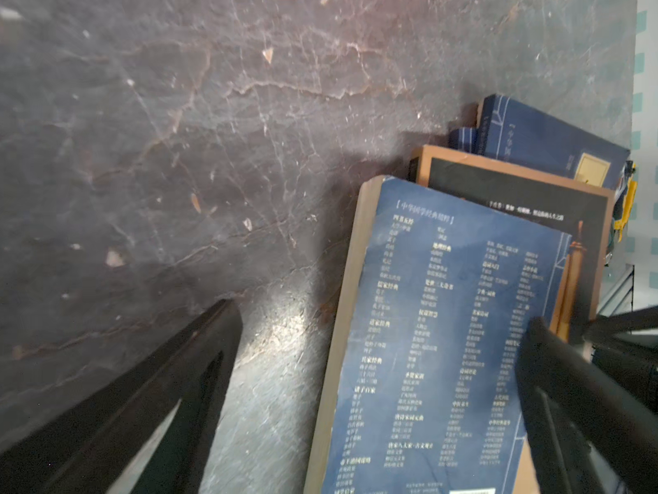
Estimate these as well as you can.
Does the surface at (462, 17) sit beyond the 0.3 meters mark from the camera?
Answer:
No.
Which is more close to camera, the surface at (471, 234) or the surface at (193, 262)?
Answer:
Pretty sure it's the surface at (193, 262).
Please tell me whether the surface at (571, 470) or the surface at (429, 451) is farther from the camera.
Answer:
Farther: the surface at (429, 451)
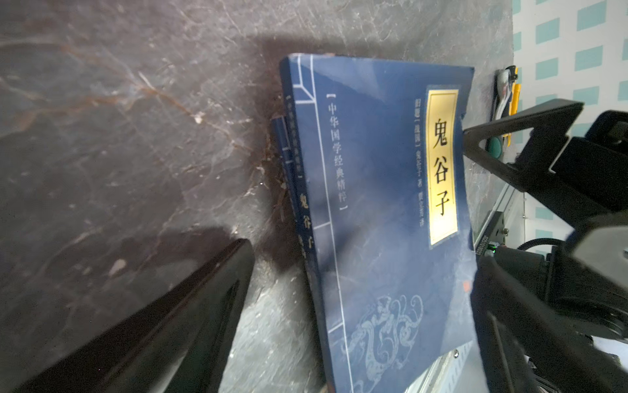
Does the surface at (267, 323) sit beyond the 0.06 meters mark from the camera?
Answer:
Yes.
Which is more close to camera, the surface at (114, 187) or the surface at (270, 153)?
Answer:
Pretty sure it's the surface at (114, 187).
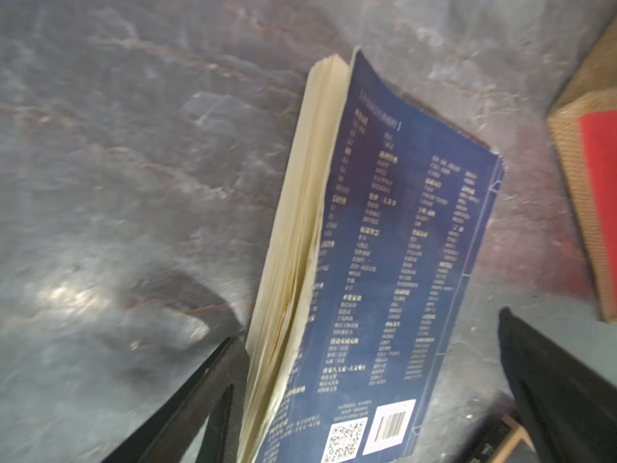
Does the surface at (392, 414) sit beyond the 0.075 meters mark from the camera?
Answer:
Yes.
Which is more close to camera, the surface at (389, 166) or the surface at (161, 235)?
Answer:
Pretty sure it's the surface at (161, 235).
